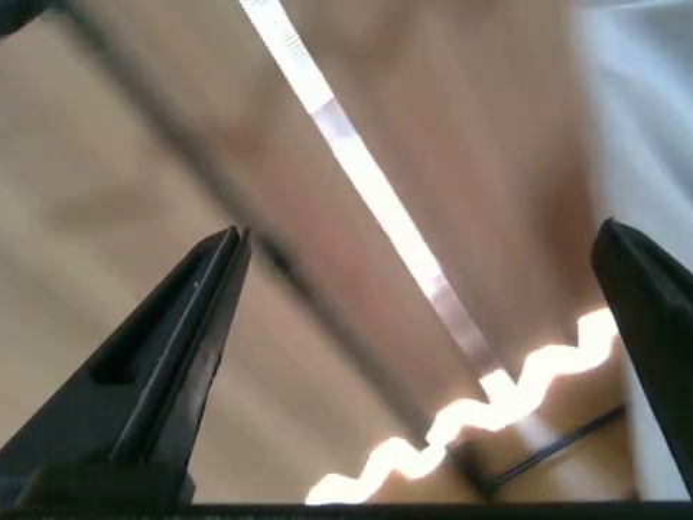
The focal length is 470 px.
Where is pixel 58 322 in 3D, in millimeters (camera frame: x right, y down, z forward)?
(-440, 97, 752)

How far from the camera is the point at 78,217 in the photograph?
2.232 feet

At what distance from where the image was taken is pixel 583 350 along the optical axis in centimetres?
109.0

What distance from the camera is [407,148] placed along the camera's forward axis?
739 millimetres

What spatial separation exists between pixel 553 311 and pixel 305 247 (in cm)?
57.9

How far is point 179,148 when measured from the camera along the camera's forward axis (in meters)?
0.665

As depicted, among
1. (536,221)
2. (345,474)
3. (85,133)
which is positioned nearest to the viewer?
(85,133)

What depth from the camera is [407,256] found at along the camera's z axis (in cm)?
83.3

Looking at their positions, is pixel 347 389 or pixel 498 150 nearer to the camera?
pixel 498 150

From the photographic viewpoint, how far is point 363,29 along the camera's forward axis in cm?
64.5

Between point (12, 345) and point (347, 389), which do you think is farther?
point (347, 389)

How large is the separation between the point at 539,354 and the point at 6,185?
41.64 inches

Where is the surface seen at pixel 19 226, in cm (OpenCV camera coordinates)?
(-44.0, -4.6, 66.6)

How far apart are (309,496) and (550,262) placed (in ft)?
2.648

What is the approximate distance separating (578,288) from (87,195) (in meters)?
0.933

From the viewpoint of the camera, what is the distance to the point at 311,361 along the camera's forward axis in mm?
929

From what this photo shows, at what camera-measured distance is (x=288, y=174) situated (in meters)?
0.725

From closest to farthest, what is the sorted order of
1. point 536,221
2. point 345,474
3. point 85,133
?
point 85,133 < point 536,221 < point 345,474

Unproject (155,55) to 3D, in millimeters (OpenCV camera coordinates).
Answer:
(-241, -259, 612)

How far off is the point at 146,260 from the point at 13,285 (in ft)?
0.586

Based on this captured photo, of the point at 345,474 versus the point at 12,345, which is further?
the point at 345,474

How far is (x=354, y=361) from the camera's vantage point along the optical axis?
94.9 cm

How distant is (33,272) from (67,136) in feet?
0.689
